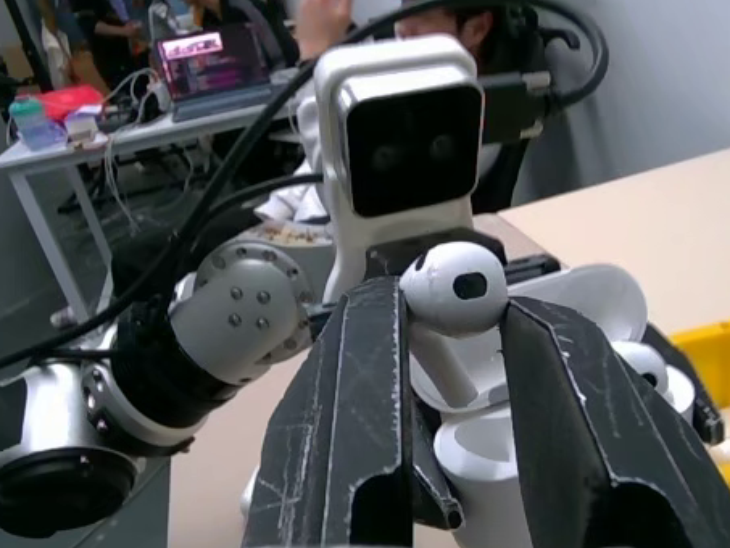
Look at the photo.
From the camera's viewpoint, is the spot at pixel <131, 474> closer in than the earbud at <452, 290>? Yes or no?
No.
Which sits further from the lens, the spot at pixel <331, 121> or the spot at pixel <618, 311>?
spot at pixel <331, 121>
Give the depth of the open case at <487, 484> relative to the camera. (in m) Digits only.
0.126
